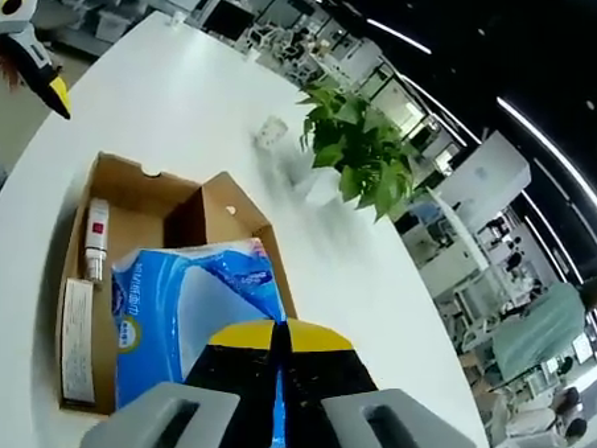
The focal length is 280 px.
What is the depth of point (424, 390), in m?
0.483
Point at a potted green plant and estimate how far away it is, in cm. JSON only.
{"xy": [350, 136], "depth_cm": 61.5}
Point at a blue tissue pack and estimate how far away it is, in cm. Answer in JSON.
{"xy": [175, 298], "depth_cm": 11.7}
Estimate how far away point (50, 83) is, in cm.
22.1
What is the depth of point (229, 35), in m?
2.495
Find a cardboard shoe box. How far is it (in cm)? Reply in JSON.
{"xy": [163, 212], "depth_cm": 39.3}
